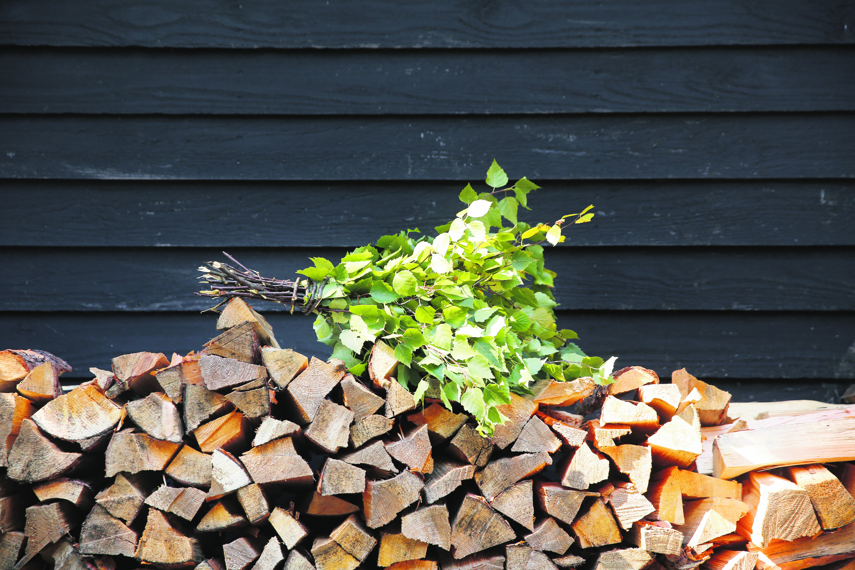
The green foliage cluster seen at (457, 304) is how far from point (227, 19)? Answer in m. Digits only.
0.97
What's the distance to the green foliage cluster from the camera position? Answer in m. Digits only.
1.09
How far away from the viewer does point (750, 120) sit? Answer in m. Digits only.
1.49
